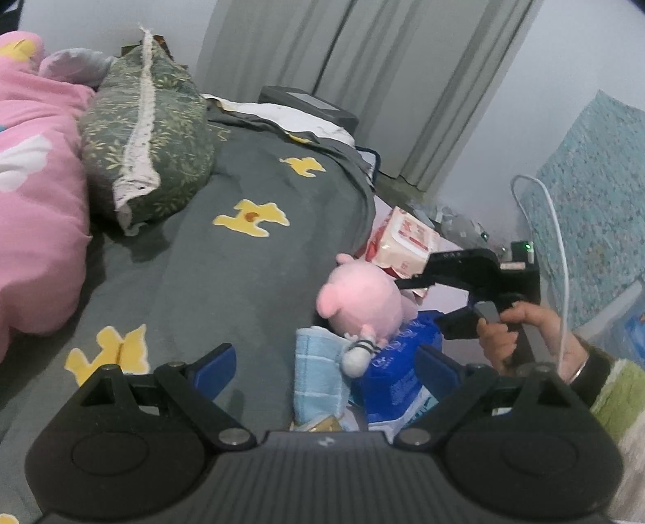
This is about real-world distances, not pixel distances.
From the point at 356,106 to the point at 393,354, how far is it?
2.212 metres

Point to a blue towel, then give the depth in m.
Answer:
(318, 375), 0.237 m

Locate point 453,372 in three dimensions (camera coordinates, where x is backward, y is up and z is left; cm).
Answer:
(-9.5, -3.8, -4.6)

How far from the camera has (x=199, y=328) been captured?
20.6 cm

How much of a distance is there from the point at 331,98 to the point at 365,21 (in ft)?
2.242

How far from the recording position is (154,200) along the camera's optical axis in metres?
0.306

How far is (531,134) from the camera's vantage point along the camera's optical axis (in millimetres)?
1563

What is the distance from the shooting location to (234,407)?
186 mm

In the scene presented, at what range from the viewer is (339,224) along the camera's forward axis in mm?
418

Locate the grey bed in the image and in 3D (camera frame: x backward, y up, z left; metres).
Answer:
[224,274], at (-0.249, -0.010, 0.083)

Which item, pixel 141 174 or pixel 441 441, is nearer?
pixel 441 441

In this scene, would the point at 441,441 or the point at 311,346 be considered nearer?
the point at 441,441

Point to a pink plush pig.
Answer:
[361, 301]

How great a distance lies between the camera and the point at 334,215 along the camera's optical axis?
0.425 metres

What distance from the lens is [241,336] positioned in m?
0.221

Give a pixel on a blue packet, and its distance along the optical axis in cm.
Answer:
[398,360], 25.8 cm

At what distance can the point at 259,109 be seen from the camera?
660mm

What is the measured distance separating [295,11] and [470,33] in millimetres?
1278

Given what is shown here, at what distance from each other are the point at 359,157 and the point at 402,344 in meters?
0.409

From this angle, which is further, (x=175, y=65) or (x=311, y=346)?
(x=175, y=65)

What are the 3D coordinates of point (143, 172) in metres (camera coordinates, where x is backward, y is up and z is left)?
(-0.226, 0.079, 0.155)
